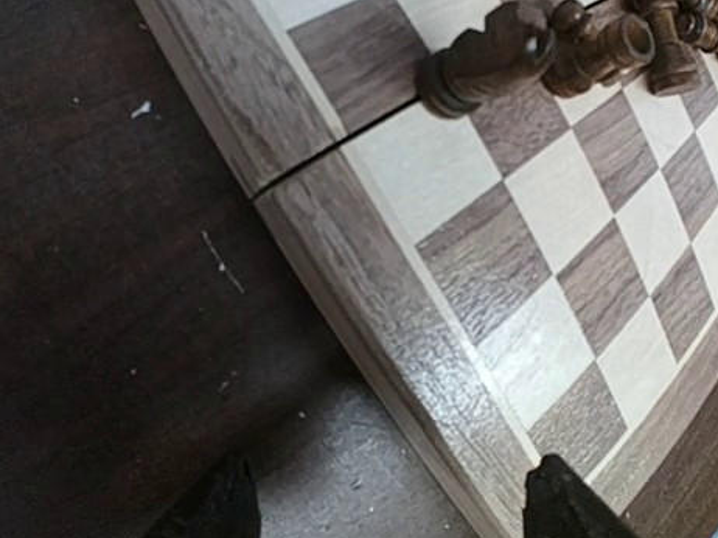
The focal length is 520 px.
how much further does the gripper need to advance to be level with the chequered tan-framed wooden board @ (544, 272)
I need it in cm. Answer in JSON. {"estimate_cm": 5}
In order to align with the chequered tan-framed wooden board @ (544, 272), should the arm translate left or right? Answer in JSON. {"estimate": "right"}
